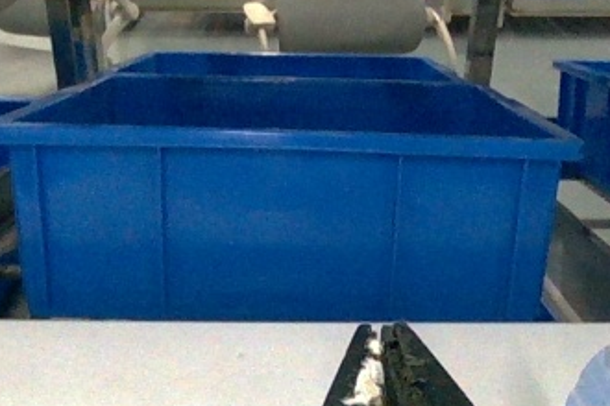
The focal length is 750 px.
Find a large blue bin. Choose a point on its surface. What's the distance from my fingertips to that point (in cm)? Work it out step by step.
Where the fingertips would meet: pixel (378, 353), depth ~ 10.0 cm
Large blue bin: pixel (182, 196), depth ~ 60.6 cm
Forward = object depth - fingertip depth = 60.6 - 10.0 = 50.6 cm
Right of the fingertips ~ -11.6 cm
Down from the fingertips ~ -1.3 cm
Distance = sqrt(forward**2 + right**2 + down**2) = sqrt(50.6**2 + (-11.6)**2 + (-1.3)**2) = 51.9 cm
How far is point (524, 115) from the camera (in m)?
0.716
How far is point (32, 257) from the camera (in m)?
0.622
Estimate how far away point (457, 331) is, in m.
0.552
